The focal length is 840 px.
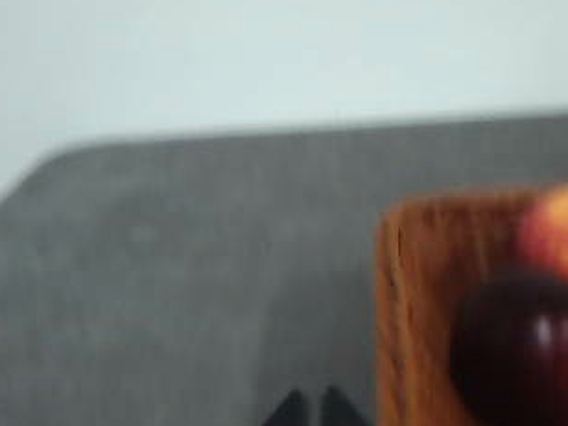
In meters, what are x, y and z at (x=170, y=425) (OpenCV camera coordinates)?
(-0.050, 0.093, 0.369)

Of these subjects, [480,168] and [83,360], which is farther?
[480,168]

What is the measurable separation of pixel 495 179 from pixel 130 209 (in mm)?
264

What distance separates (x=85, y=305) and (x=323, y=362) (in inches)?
5.97

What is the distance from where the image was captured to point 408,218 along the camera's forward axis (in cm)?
40.3

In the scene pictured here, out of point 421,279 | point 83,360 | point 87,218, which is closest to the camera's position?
point 421,279

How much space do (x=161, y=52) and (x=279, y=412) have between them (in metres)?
0.624

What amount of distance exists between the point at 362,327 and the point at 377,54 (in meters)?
0.338

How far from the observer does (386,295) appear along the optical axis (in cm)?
33.3

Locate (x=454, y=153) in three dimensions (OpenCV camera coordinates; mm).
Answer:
(134, -46, 652)

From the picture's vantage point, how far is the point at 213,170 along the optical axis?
0.670 meters

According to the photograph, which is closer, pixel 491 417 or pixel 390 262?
pixel 491 417

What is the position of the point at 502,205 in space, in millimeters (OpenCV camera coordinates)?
(108, -4, 410)

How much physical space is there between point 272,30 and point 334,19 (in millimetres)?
53

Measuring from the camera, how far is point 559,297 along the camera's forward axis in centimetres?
30.5

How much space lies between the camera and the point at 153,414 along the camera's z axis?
37.8 cm

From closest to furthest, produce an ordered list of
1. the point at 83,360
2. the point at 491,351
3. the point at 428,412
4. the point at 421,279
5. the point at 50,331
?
1. the point at 428,412
2. the point at 491,351
3. the point at 421,279
4. the point at 83,360
5. the point at 50,331

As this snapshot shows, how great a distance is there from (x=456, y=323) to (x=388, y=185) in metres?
0.290

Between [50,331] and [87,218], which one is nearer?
[50,331]

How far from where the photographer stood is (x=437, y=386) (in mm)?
309

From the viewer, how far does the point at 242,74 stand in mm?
714

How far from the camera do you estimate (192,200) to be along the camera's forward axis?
0.617 metres

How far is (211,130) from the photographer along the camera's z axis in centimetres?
73.6
